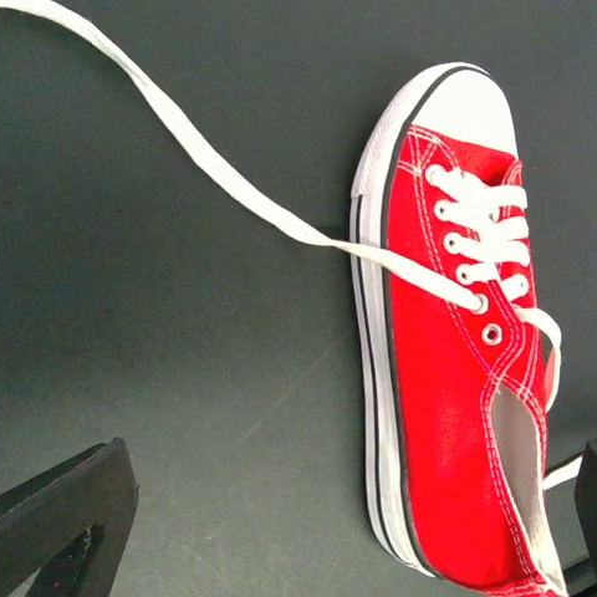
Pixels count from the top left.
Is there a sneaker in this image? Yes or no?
yes
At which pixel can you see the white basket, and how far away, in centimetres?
no white basket in this image
